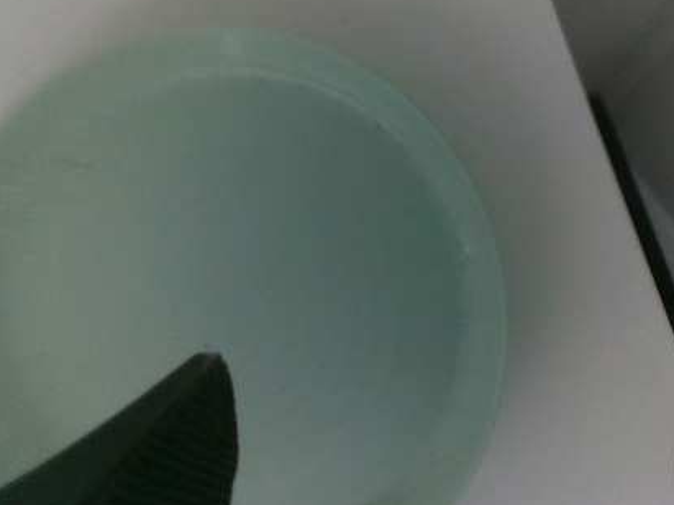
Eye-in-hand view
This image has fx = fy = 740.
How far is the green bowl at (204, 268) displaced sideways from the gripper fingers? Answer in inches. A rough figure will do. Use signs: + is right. -3
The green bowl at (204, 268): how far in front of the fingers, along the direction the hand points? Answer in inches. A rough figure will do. 5
